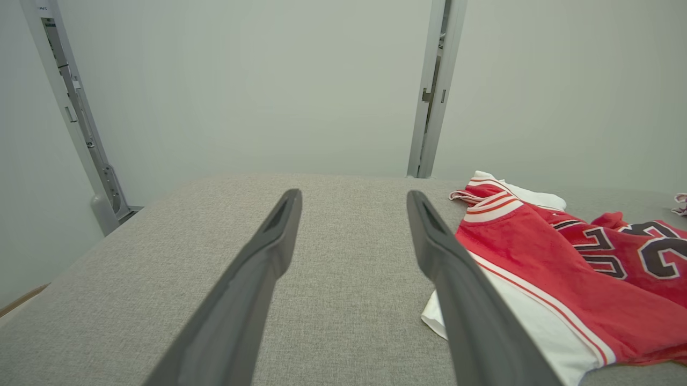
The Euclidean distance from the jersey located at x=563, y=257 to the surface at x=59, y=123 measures 88 centimetres.
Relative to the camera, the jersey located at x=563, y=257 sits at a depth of 25 centimetres.
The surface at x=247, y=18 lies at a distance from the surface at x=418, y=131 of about 53 centimetres.
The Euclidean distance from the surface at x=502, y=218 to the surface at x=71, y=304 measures 46 centimetres.
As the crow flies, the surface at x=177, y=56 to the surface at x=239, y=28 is 19 centimetres.
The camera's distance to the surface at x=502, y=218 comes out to 30 centimetres.
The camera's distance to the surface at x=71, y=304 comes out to 24 centimetres.
